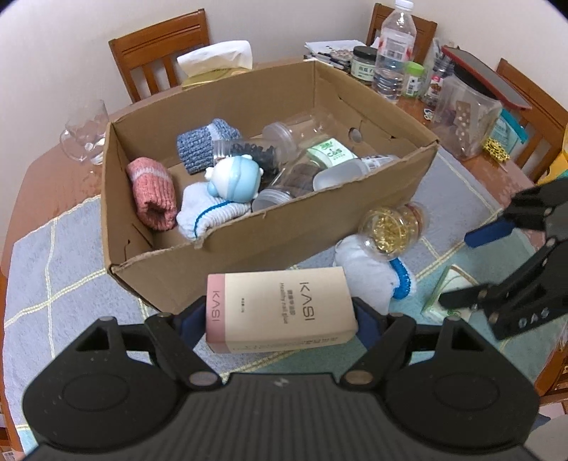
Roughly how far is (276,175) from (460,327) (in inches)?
9.33

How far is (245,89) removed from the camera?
0.979ft

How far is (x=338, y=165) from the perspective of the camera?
227mm

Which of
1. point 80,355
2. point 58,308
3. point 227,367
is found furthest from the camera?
point 58,308

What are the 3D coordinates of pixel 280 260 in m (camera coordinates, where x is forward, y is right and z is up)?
(0.225, 0.000, -0.018)

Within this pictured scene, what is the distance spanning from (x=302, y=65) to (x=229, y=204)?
0.732 feet

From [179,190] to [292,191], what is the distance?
155 mm

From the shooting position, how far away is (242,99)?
1.012 ft

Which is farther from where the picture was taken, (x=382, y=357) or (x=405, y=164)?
(x=405, y=164)

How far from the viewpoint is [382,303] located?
195 mm

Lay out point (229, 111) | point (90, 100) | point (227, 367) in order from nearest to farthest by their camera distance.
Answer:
point (227, 367), point (229, 111), point (90, 100)

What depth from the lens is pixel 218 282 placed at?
0.14m

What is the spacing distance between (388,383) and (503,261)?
1.045ft

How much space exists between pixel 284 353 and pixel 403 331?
148 millimetres

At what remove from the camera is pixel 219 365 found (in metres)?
0.20

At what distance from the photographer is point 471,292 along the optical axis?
150 millimetres

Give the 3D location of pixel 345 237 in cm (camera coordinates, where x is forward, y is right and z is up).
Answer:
(24.2, 6.1, 0.1)

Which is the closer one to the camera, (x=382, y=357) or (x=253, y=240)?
(x=382, y=357)

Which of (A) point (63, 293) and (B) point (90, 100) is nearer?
(A) point (63, 293)

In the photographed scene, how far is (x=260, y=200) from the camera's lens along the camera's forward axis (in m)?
0.24

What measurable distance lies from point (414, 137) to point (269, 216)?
0.18m

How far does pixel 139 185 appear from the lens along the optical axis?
0.788 feet

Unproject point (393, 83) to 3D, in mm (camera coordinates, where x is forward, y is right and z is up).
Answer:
(392, 209, 285)
